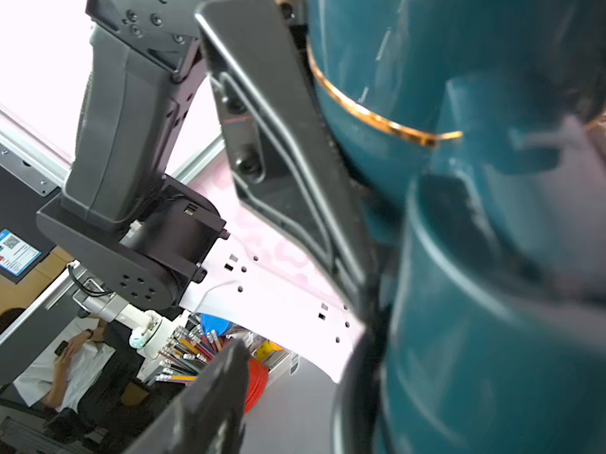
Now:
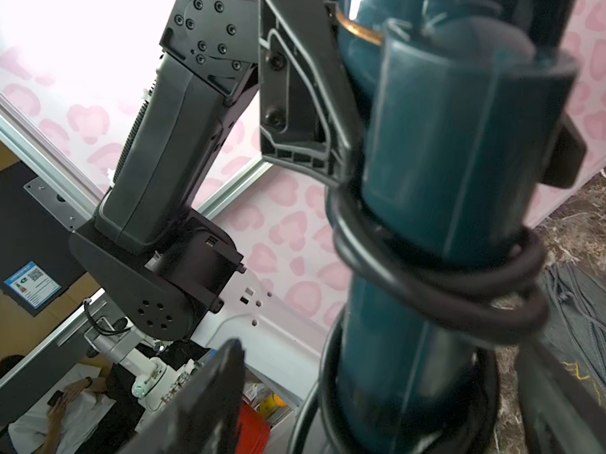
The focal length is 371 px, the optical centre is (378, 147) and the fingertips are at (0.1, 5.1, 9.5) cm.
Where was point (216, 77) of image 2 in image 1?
[157, 51]
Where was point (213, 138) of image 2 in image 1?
[169, 115]
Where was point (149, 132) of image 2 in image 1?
[97, 110]
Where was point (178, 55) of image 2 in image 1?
[108, 26]
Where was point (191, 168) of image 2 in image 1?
[151, 145]
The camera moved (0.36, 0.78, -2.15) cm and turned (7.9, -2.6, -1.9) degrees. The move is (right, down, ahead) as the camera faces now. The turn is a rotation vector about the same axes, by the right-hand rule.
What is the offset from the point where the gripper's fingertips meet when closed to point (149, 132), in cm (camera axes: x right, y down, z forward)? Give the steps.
Same point in image 1: (97, 110)
Lens distortion: small, but non-square pixels can throw off triangulation
Depth: about 28.4 cm
Right of the camera = (x - centre x) * depth / focal length = (149 - 378) * 28.4 / 371 = -17.5 cm
Down from the camera = (y - centre y) * depth / focal length = (132 - 147) * 28.4 / 371 = -1.1 cm
From the fingertips = (right, down, depth) - fingertips = (-17.5, -1.1, 28.4) - (0.1, 5.1, 9.5) = (-17.6, -6.2, 18.9) cm
Between the fingers? no
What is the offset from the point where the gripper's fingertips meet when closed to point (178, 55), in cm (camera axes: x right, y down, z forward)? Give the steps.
Same point in image 1: (108, 26)
Lens distortion: small, but non-square pixels can throw off triangulation
Depth: about 26.4 cm
Right of the camera: about -14.3 cm
Down from the camera: about -6.1 cm
From the fingertips = (right, down, depth) - fingertips = (-14.3, -6.1, 26.4) - (0.1, 5.1, 9.5) = (-14.4, -11.2, 16.9) cm
Between the fingers? no
